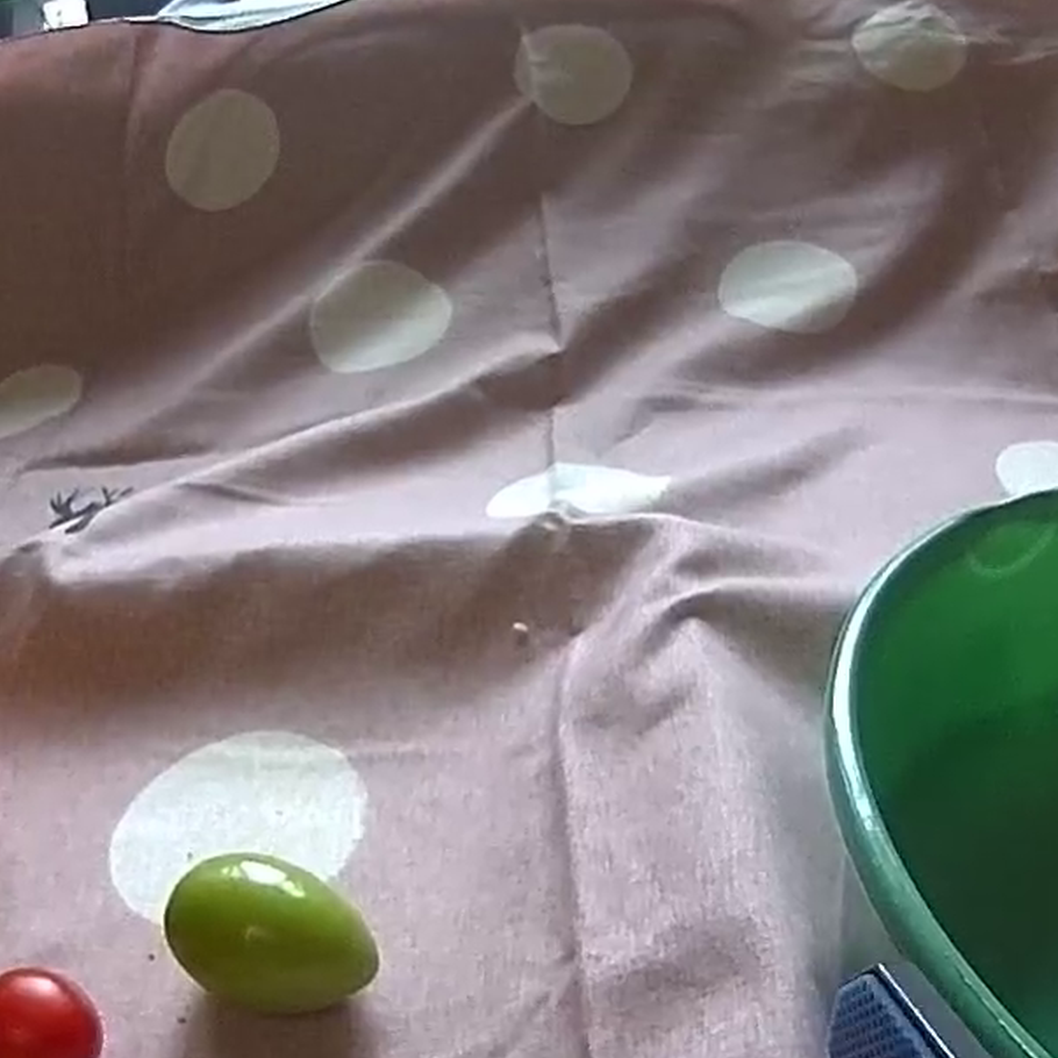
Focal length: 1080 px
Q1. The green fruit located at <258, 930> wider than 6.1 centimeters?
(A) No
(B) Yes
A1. (A) No

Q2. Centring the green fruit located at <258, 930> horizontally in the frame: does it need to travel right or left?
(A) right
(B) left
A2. (A) right

